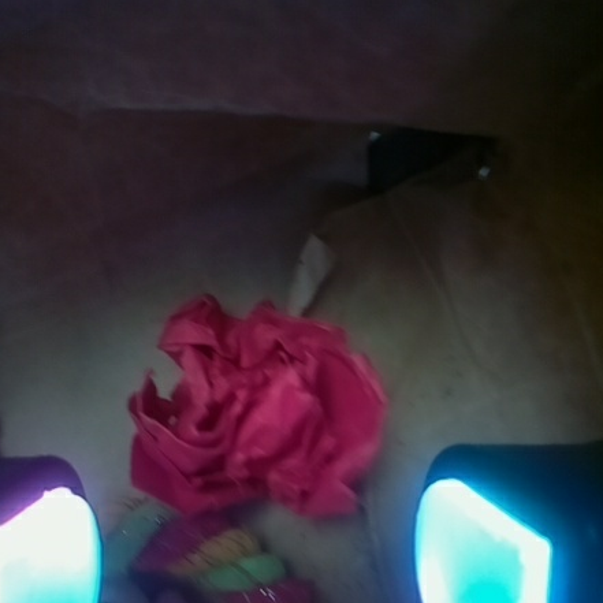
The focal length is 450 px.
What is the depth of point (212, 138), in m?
0.124
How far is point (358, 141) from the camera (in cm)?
13.9
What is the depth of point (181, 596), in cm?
11.6
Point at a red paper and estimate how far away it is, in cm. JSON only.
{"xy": [272, 414], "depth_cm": 9.4}
